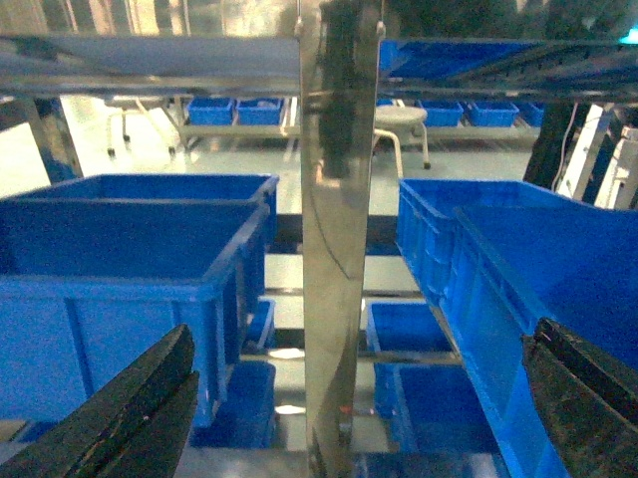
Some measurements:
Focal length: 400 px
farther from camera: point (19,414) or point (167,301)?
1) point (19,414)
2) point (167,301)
1
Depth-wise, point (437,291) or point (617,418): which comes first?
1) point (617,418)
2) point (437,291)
1
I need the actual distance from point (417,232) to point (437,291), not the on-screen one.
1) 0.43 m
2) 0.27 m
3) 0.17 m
3
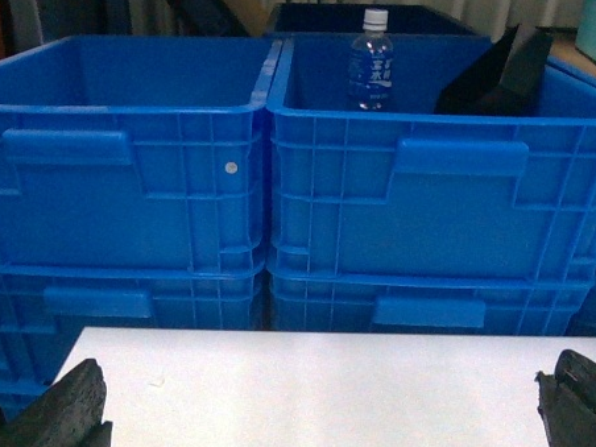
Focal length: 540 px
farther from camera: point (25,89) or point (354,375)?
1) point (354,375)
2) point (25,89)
2
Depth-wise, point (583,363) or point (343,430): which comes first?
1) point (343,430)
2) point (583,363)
2
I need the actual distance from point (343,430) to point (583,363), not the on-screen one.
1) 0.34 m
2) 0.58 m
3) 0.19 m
1
